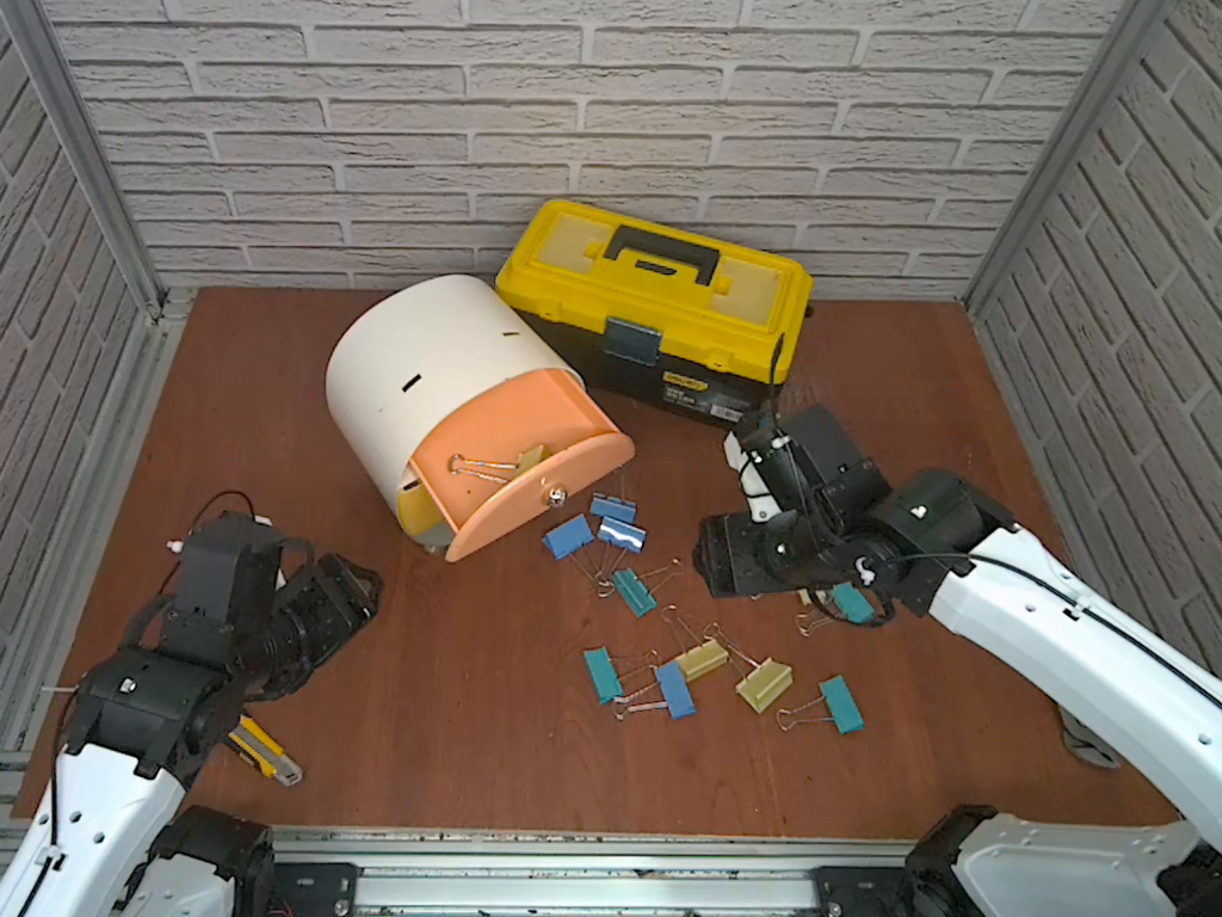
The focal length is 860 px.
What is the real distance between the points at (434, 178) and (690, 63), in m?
0.348
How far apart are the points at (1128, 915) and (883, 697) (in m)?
0.361
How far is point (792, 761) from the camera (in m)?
0.848
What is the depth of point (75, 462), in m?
1.084
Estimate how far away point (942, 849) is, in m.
0.663
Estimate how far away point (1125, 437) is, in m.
0.963
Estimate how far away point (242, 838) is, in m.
0.673
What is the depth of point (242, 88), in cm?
102.4
